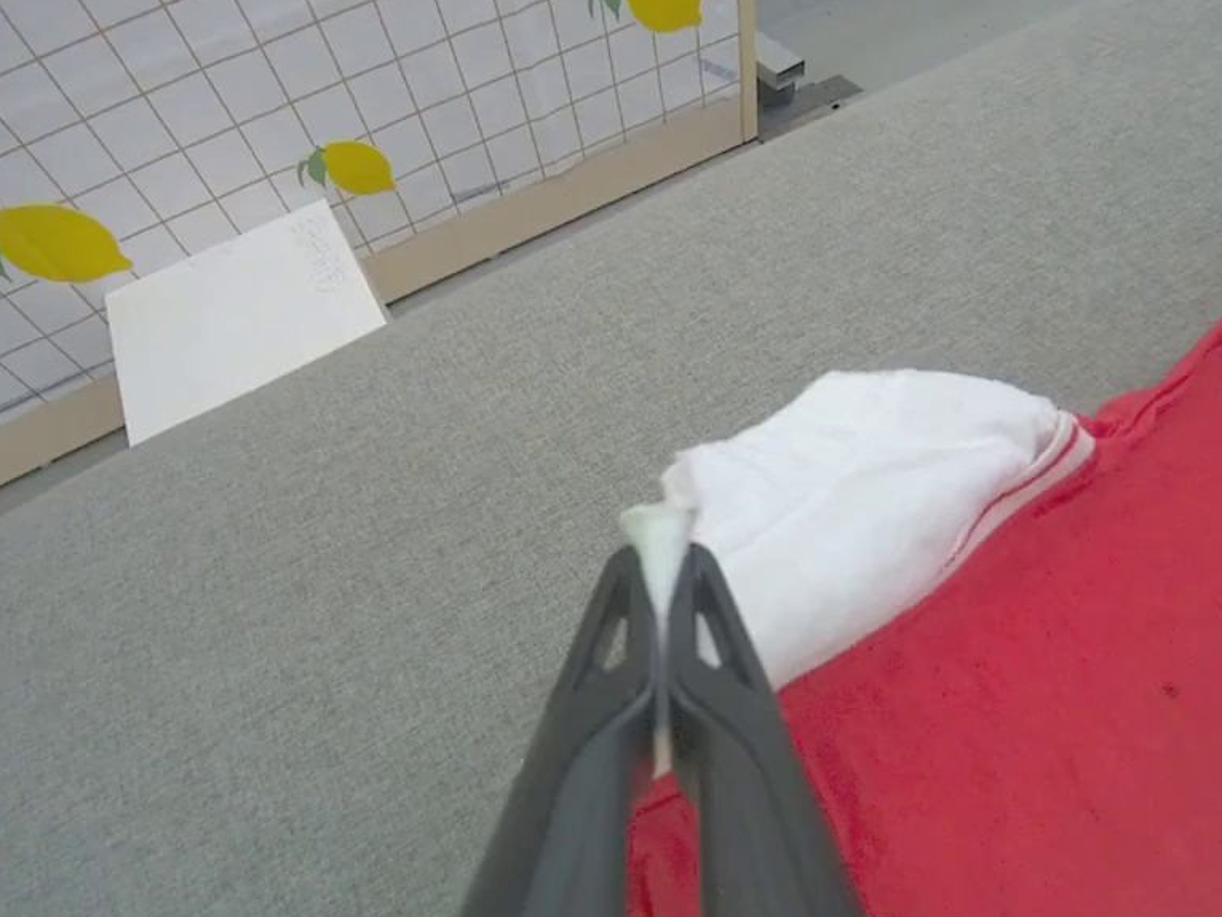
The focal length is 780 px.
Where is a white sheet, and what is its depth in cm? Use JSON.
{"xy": [245, 310], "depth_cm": 67.7}
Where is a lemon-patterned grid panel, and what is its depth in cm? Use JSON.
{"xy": [11, 174], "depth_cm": 60.5}
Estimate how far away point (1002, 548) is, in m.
0.214
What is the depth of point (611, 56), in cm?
77.3
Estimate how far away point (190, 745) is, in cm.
22.6
